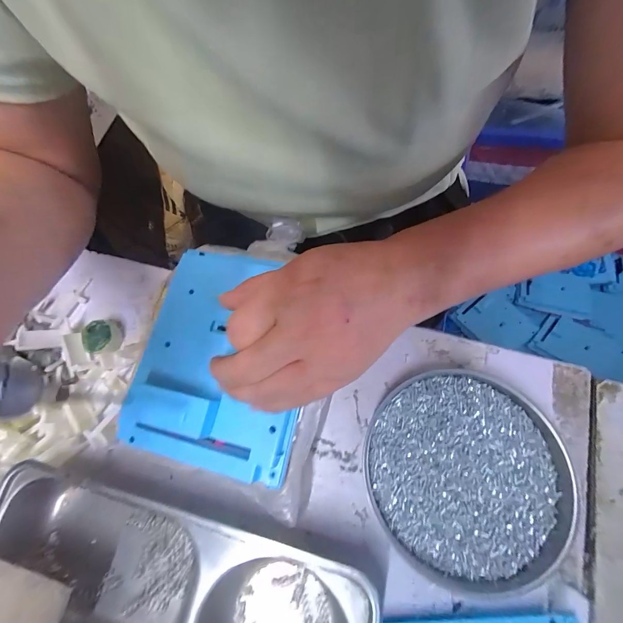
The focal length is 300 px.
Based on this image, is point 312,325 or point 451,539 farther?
point 451,539

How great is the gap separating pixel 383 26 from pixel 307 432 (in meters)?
0.24

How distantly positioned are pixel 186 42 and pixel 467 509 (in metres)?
0.34

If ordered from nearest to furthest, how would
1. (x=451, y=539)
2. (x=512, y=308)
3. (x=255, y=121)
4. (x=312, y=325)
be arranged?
(x=312, y=325), (x=255, y=121), (x=451, y=539), (x=512, y=308)

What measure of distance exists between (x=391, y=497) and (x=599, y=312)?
0.87 meters

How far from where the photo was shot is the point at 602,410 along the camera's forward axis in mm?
225

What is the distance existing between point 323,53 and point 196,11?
2.54 inches

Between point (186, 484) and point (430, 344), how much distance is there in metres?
0.24

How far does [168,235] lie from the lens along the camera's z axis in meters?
0.70

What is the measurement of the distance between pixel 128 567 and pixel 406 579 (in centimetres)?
20.8

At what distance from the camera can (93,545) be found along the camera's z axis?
23.8cm

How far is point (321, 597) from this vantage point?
0.679ft

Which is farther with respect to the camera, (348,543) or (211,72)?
(348,543)

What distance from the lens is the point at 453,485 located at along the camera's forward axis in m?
0.22

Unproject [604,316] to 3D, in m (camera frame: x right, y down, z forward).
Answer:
(0.738, 0.012, 0.752)

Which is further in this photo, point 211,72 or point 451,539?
point 451,539

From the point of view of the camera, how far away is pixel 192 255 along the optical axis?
0.26m

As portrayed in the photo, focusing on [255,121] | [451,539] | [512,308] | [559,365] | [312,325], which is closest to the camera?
[312,325]

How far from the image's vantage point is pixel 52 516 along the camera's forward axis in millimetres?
244

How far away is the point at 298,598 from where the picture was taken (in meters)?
0.21

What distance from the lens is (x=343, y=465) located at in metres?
0.24

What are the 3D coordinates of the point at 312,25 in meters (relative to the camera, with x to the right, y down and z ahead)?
(0.001, -0.144, 0.150)

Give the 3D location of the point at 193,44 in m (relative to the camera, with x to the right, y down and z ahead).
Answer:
(-0.062, -0.140, 0.157)
